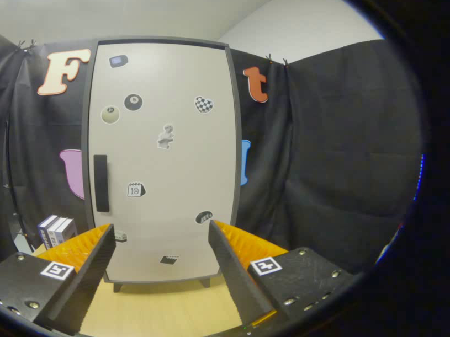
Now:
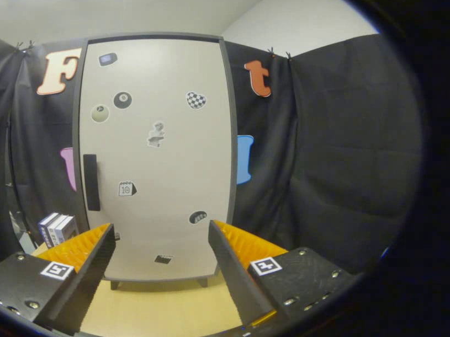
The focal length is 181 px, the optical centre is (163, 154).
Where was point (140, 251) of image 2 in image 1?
[146, 252]
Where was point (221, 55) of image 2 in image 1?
[227, 61]
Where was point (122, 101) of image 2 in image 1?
[132, 103]
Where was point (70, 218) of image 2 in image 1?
[69, 221]
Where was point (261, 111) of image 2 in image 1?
[259, 116]
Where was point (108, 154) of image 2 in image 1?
[117, 155]
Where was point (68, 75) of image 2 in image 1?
[70, 76]
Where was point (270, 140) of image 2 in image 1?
[266, 144]
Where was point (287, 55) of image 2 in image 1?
[284, 62]
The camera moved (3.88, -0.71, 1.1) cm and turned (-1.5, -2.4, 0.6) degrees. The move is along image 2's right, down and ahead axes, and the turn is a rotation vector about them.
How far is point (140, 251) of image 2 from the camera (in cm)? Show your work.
In image 1: (146, 252)
Lens distortion: too large to triangulate
Depth ≈ 43.9 cm
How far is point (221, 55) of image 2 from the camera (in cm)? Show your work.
In image 1: (227, 61)
Lens distortion: too large to triangulate
Depth ≈ 39.9 cm
